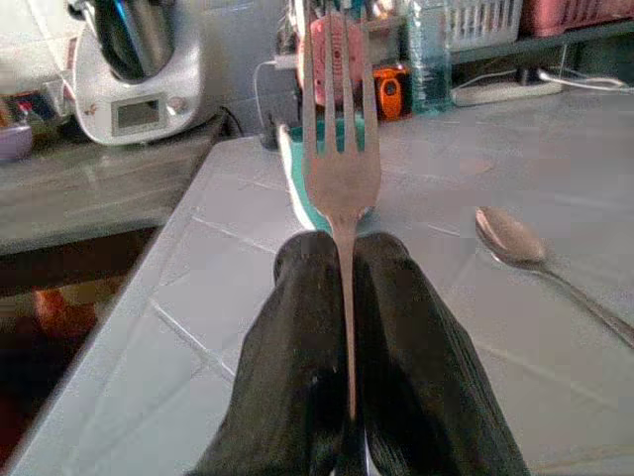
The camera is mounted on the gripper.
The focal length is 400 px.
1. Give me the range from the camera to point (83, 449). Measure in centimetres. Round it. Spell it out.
Twenty-one centimetres
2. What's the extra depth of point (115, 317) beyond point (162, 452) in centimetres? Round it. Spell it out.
Eleven centimetres
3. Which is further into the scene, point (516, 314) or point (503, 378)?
Point (516, 314)
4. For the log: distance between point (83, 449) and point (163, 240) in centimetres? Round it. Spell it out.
Twenty-five centimetres
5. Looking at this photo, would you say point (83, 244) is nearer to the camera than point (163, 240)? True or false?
False
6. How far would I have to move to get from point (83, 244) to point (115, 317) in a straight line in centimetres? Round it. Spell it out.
Twenty-six centimetres
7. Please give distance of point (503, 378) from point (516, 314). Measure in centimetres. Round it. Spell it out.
Five centimetres
